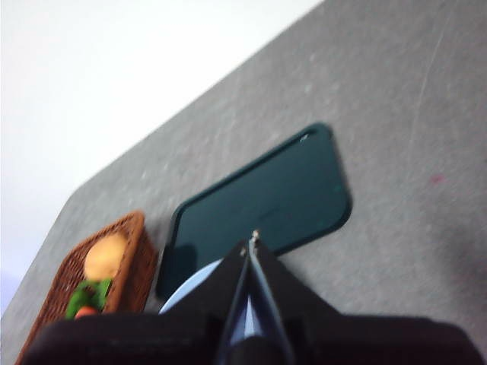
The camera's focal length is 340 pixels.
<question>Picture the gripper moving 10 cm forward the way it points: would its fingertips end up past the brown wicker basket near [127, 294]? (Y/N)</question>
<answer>N</answer>
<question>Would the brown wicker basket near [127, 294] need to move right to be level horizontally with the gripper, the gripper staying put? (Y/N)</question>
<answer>Y</answer>
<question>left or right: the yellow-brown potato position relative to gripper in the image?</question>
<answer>left</answer>
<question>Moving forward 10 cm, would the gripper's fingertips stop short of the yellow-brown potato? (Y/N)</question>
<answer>Y</answer>
